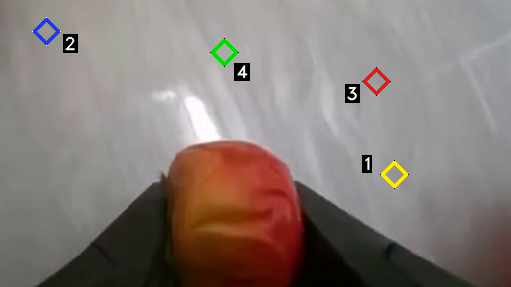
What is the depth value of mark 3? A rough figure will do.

6in

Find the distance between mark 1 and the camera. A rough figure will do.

6in

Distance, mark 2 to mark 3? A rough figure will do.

4in

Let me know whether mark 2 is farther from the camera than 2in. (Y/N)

Y

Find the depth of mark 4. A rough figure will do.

5in

